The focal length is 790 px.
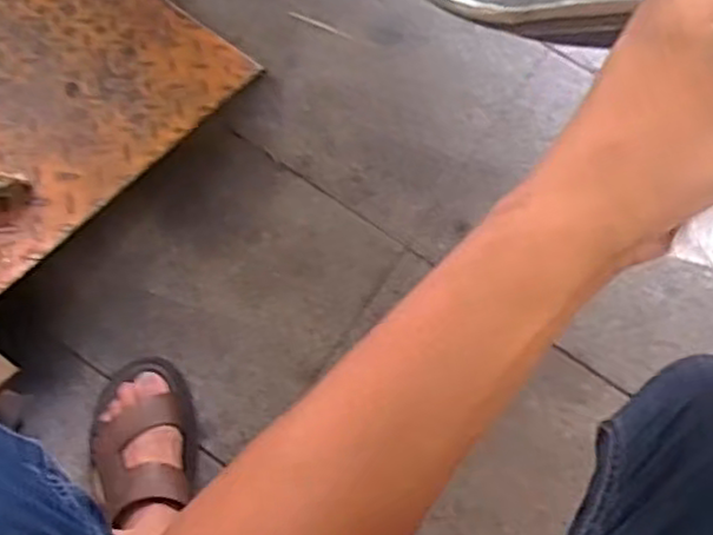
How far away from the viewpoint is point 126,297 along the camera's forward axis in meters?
0.803

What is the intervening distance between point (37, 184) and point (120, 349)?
0.614 feet

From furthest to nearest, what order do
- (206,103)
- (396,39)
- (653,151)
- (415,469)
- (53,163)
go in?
(396,39) → (206,103) → (53,163) → (415,469) → (653,151)

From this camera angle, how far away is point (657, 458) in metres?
0.580

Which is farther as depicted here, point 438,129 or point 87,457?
point 438,129

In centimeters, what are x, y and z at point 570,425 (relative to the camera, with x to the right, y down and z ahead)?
(21.5, 16.2, 82.6)

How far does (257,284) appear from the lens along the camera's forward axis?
2.700ft

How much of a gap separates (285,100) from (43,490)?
24.78 inches

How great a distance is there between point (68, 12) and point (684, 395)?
0.709m

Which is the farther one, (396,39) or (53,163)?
(396,39)

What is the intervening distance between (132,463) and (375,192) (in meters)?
0.384

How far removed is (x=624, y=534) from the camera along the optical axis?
543 mm

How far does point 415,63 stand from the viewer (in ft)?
3.008

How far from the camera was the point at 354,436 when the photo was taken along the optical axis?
27.8 centimetres

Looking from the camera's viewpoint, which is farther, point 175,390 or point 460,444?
point 175,390

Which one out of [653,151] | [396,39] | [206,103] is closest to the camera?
[653,151]

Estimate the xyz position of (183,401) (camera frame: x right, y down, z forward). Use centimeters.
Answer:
(-17.4, 13.4, 77.3)

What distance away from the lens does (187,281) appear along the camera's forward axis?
81.9cm

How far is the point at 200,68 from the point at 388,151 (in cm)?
22.5

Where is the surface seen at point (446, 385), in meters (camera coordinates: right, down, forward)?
(0.030, 0.041, 0.276)

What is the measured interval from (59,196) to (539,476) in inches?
21.44

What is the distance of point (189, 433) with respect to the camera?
76.4 cm

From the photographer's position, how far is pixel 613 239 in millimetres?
253
